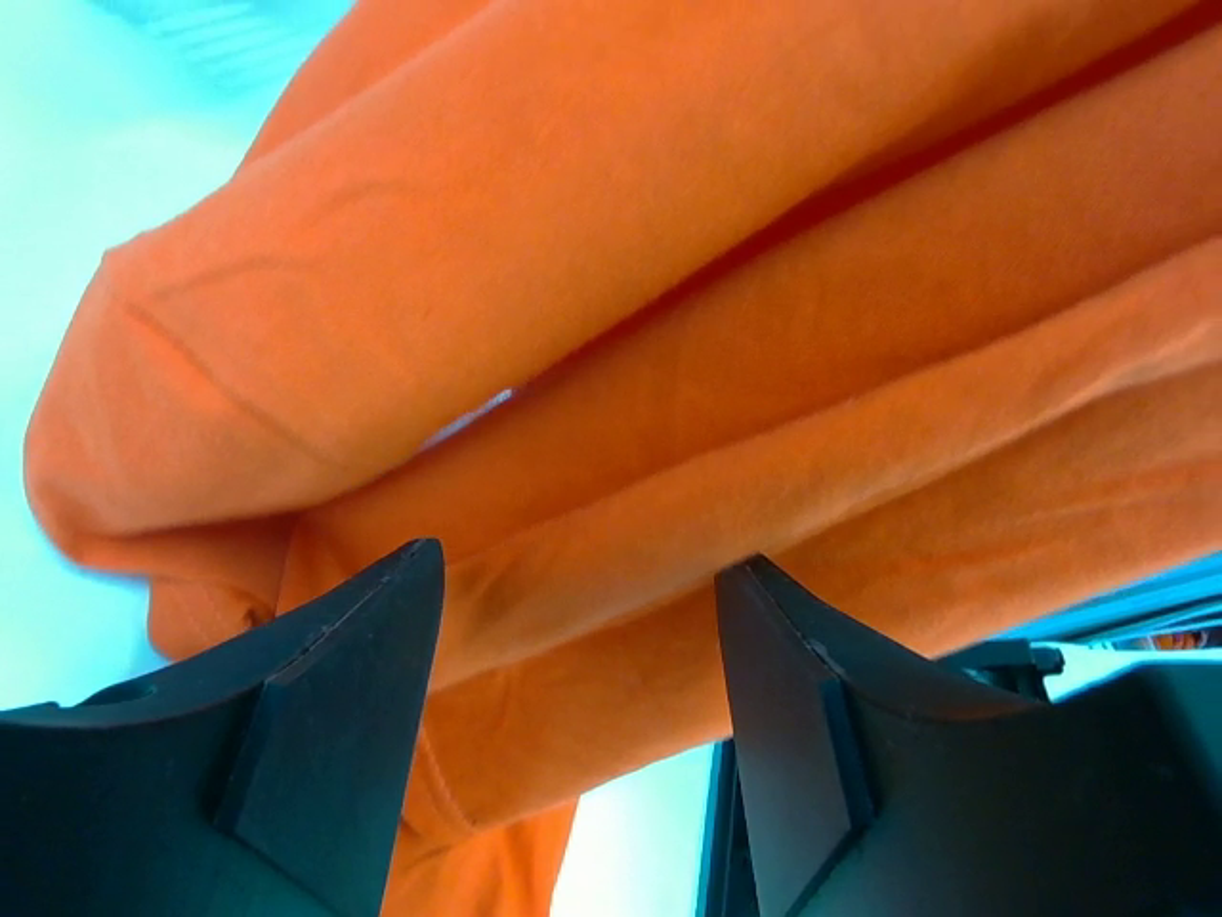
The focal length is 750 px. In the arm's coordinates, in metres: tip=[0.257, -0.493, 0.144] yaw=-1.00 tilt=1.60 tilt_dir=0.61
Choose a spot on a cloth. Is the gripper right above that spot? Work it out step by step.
Cloth: pixel (837, 287)
Going straight down, the gripper lands at: (576, 555)
Gap right in the image ≈ -0.013 m, ignoring height (the point only appears right of the landing spot because of the viewpoint)
Gap up in the image ≈ 0.018 m
Image right, in the arm's axes = (cos(yaw), sin(yaw)) = (cos(-1.00), sin(-1.00)) = (0.540, -0.841)
Image up, in the arm's axes = (-sin(yaw), cos(yaw)) = (0.841, 0.540)
Move = gap right × image right + gap up × image up = -0.013 × (0.540, -0.841) + 0.018 × (0.841, 0.540) = (0.008, 0.021) m
Target = tip + move = (0.257, -0.493) + (0.008, 0.021) = (0.265, -0.472) m
Distance to move = √(0.008² + 0.021²) = 0.022 m
Lined up (within 0.02 m)? 0.022 ≥ 0.02, so no
